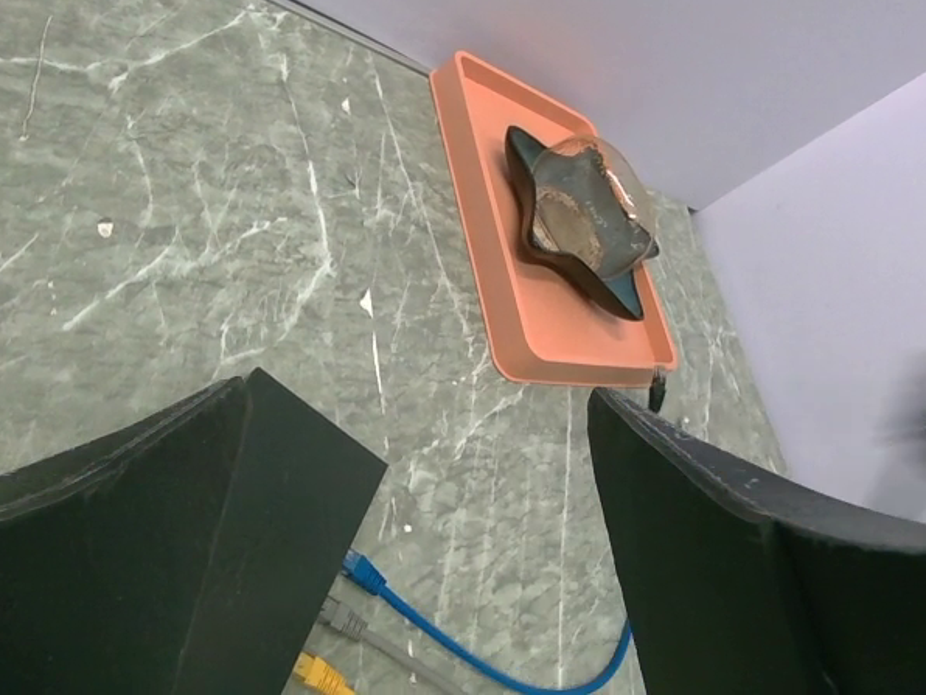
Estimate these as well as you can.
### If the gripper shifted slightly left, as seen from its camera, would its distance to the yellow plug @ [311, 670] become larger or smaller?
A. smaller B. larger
A

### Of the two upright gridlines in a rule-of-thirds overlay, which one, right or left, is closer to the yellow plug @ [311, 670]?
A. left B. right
A

